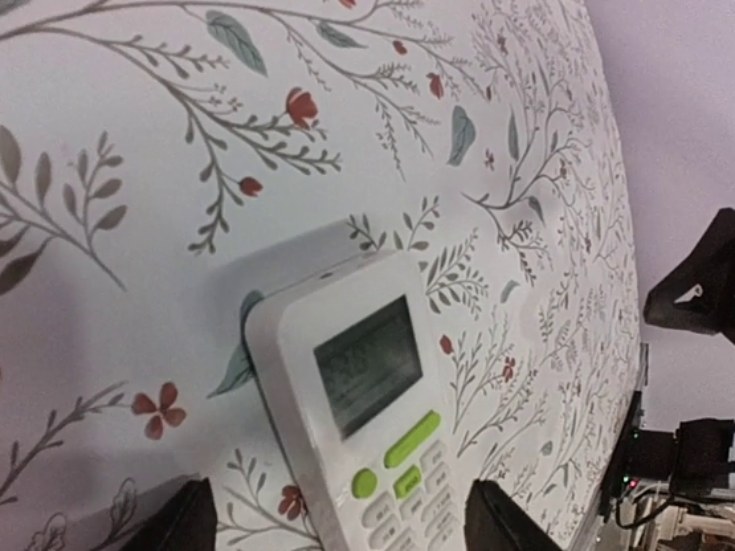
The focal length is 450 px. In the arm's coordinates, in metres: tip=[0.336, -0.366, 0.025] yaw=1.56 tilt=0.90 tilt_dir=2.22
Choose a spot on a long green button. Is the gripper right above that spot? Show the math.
Long green button: at (412, 436)
Going straight down, the gripper lands at: (272, 476)
Gap right in the picture ≈ 0.039 m
Gap up in the picture ≈ 0.007 m
Picture right, in the arm's axes = (cos(yaw), sin(yaw)) = (cos(1.56), sin(1.56)) = (0.011, 1.000)
Picture up, in the arm's axes = (-sin(yaw), cos(yaw)) = (-1.000, 0.011)
Move = gap right × picture right + gap up × picture up = 0.039 × (0.011, 1.000) + 0.007 × (-1.000, 0.011) = (-0.007, 0.039) m
Target = tip + move = (0.336, -0.366) + (-0.007, 0.039) = (0.329, -0.327) m
Length of the move = √((-0.007)² + 0.039²) = 0.040 m
Lined up (within 0.02 m)? 0.040 ≥ 0.02, so no
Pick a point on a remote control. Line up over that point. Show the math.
Remote control: at (355, 400)
Going straight down, the gripper lands at: (272, 476)
Gap right in the picture ≈ 0.016 m
Gap up in the picture ≈ 0.022 m
Picture right, in the arm's axes = (cos(yaw), sin(yaw)) = (cos(1.56), sin(1.56)) = (0.011, 1.000)
Picture up, in the arm's axes = (-sin(yaw), cos(yaw)) = (-1.000, 0.011)
Move = gap right × picture right + gap up × picture up = 0.016 × (0.011, 1.000) + 0.022 × (-1.000, 0.011) = (-0.022, 0.016) m
Target = tip + move = (0.336, -0.366) + (-0.022, 0.016) = (0.314, -0.350) m
Length of the move = √((-0.022)² + 0.016²) = 0.027 m
Lined up already (within 0.02 m)? 0.027 ≥ 0.02, so no
